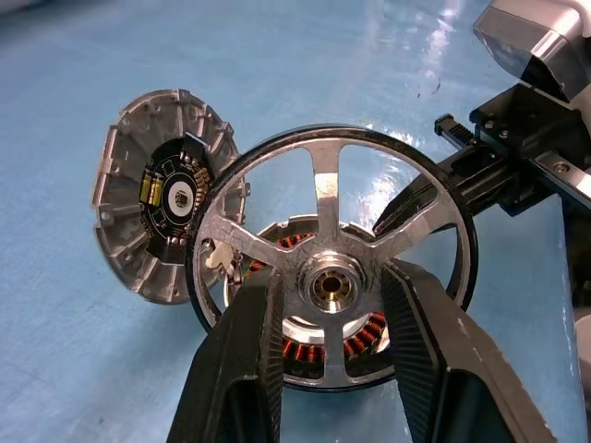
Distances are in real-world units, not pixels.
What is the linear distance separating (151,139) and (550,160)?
0.547ft

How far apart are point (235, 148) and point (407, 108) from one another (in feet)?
0.814

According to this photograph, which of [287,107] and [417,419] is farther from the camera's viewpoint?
[287,107]

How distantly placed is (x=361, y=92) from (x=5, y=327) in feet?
1.153

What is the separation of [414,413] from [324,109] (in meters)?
0.318

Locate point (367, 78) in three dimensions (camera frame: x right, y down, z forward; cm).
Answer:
(7.9, -16.1, 40.0)

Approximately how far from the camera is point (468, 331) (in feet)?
0.220

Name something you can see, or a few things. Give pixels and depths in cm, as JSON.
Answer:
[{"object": "spoked rotor", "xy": [331, 278], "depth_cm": 10.0}]

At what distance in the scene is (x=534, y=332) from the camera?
21.0cm

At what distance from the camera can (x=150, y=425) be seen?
170mm

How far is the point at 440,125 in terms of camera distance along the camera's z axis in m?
0.219

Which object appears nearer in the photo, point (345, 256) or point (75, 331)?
point (345, 256)

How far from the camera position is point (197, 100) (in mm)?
159

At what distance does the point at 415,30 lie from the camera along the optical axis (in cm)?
48.8

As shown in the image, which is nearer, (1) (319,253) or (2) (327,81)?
(1) (319,253)

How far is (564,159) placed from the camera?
0.503 ft

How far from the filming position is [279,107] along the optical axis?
0.348m

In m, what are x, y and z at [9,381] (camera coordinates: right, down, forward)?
(-0.141, 0.078, 0.178)
